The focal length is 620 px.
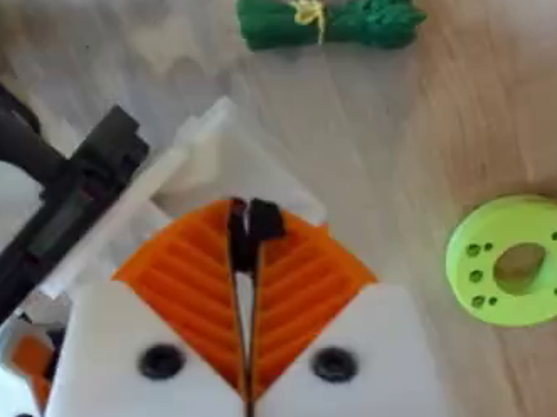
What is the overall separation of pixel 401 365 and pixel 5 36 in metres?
0.329

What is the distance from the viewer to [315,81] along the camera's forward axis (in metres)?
0.377

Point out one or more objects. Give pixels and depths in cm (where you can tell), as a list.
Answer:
- dark green vegetable (328,19): 34.3 cm
- screw (256,221)

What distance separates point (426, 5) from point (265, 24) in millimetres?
96

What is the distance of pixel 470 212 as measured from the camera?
1.352ft

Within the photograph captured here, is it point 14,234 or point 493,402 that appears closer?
point 14,234

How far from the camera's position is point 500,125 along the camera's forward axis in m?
0.391

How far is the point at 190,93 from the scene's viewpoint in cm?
37.9

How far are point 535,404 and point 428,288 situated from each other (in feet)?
0.438

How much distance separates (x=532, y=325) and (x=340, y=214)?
0.530ft

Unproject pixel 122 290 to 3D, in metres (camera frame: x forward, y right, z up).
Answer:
(0.160, -0.041, -0.022)

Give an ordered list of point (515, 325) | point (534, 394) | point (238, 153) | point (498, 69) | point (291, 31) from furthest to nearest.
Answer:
point (534, 394) → point (515, 325) → point (498, 69) → point (291, 31) → point (238, 153)

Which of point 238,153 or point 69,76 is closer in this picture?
point 238,153

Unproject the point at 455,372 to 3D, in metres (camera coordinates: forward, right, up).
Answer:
(0.460, 0.128, -0.120)

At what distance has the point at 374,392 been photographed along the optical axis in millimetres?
131

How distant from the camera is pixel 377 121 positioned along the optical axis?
0.387m

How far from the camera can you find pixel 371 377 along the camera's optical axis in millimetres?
135

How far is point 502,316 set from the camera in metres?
0.419
